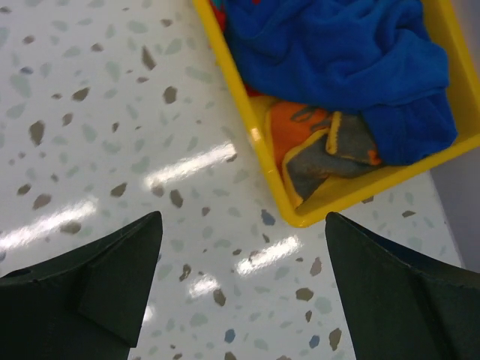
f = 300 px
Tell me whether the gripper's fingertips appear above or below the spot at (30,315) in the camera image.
Above
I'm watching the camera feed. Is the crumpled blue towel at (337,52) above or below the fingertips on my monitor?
Above
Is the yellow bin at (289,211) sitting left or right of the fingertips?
Right
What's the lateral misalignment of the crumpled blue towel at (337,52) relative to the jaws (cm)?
8.1 cm right
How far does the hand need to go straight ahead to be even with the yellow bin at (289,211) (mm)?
76 mm
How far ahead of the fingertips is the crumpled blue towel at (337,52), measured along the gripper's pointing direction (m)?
0.171 m
